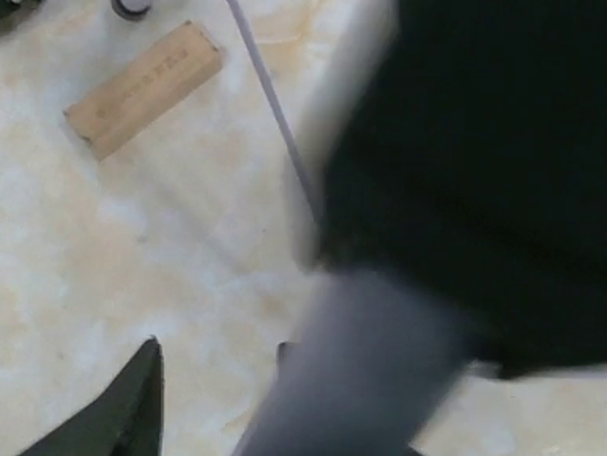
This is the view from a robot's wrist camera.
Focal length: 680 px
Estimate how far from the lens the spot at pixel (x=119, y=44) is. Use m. 0.336 meters
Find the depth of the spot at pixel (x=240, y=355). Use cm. 29.3 centimeters
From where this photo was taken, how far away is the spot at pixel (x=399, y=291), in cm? 5.4 centimeters
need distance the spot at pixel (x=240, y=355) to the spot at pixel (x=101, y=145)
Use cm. 11.5 centimeters
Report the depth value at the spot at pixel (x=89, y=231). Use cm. 30.8 centimeters
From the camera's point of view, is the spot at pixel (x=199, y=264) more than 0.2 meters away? yes
